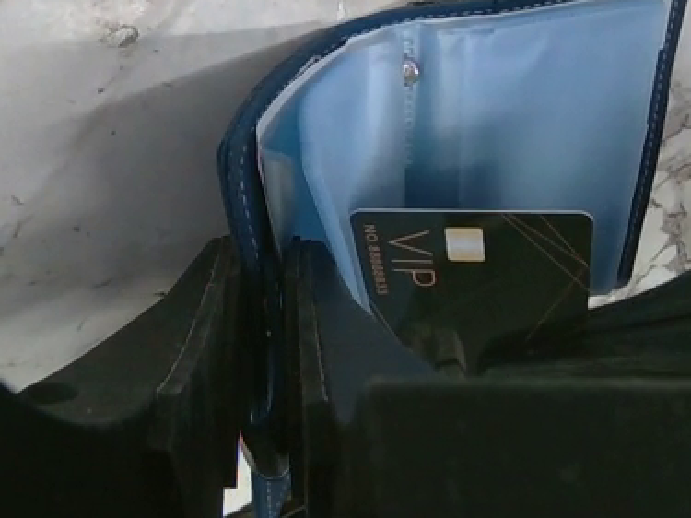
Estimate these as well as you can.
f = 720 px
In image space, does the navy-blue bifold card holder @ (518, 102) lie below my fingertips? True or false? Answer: False.
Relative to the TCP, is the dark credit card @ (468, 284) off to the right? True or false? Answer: True.
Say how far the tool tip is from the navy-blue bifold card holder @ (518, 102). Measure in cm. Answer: 7.7 cm.
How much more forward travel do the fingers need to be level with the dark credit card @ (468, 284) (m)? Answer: 0.008 m.
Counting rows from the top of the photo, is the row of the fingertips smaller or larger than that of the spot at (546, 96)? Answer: Larger.
